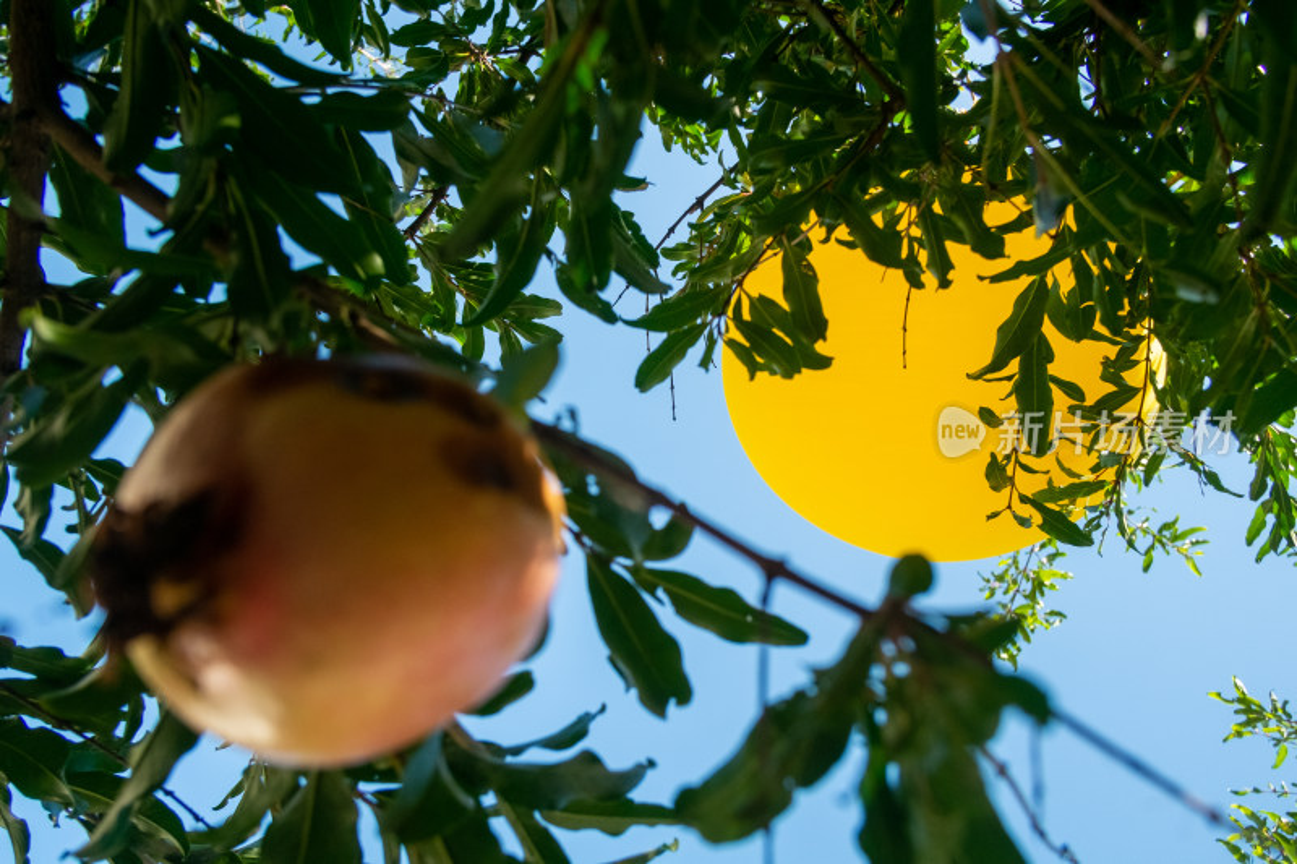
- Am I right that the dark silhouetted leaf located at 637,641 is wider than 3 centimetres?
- no
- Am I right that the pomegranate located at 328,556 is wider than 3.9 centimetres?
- yes
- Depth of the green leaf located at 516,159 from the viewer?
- 32.1 centimetres
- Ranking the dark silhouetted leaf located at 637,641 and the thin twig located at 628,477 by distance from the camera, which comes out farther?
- the dark silhouetted leaf
